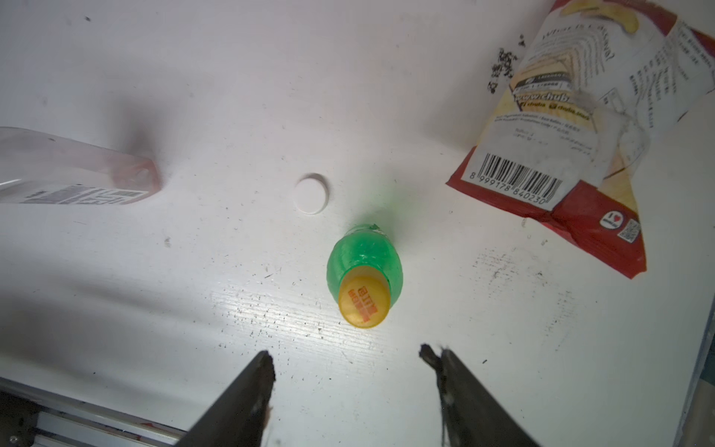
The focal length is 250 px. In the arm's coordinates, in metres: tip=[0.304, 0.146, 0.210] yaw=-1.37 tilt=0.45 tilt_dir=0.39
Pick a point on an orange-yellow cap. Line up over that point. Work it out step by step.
Orange-yellow cap: at (363, 295)
Where the gripper would land: (364, 317)
Gap right in the image ~ -0.001 m
Gap up in the image ~ 0.011 m
Image right, in the arm's axes = (cos(yaw), sin(yaw)) = (cos(-1.37), sin(-1.37)) = (0.199, -0.980)
Image up, in the arm's axes = (-sin(yaw), cos(yaw)) = (0.980, 0.199)
Move = gap right * image right + gap up * image up = -0.001 * (0.199, -0.980) + 0.011 * (0.980, 0.199) = (0.011, 0.003) m
Goal = tip + move = (0.304, 0.146) + (0.011, 0.003) = (0.315, 0.149) m
Distance to move = sqrt(0.011**2 + 0.003**2) = 0.011 m
Lined up before the move (within 0.02 m)? 0.011 < 0.02, so yes
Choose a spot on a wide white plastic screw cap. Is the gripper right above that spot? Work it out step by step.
Wide white plastic screw cap: at (311, 191)
Where the gripper would land: (364, 317)
Gap right in the image ~ -0.071 m
Gap up in the image ~ 0.077 m
Image right, in the arm's axes = (cos(yaw), sin(yaw)) = (cos(-1.37), sin(-1.37)) = (0.199, -0.980)
Image up, in the arm's axes = (-sin(yaw), cos(yaw)) = (0.980, 0.199)
Move = gap right * image right + gap up * image up = -0.071 * (0.199, -0.980) + 0.077 * (0.980, 0.199) = (0.061, 0.085) m
Goal = tip + move = (0.304, 0.146) + (0.061, 0.085) = (0.365, 0.231) m
Distance to move = sqrt(0.061**2 + 0.085**2) = 0.105 m
Lined up (within 0.02 m)? 0.105 >= 0.02, so no
